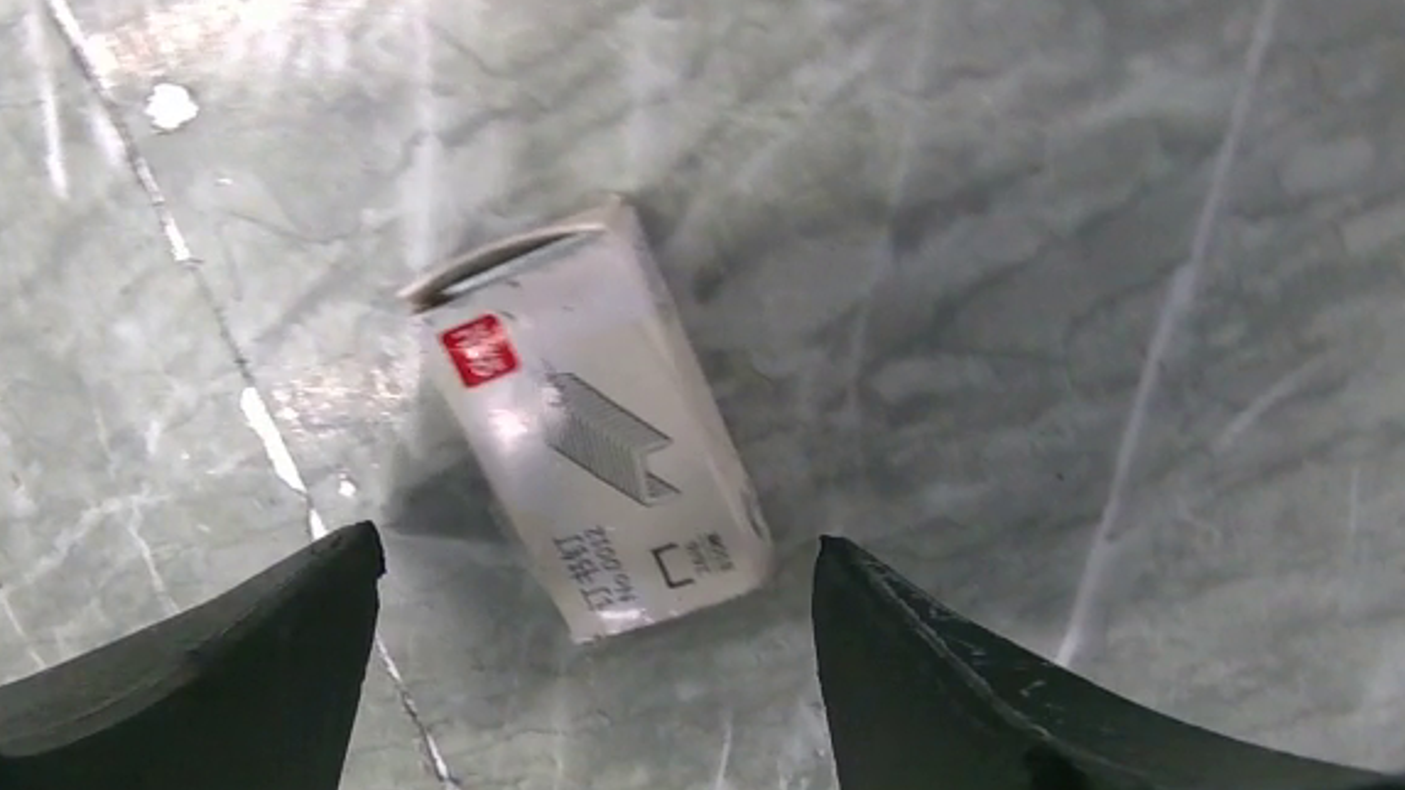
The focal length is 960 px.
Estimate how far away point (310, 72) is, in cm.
12.8
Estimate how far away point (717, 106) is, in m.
0.124
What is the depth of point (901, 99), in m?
0.122
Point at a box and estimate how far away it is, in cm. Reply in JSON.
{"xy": [562, 359], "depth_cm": 12.4}
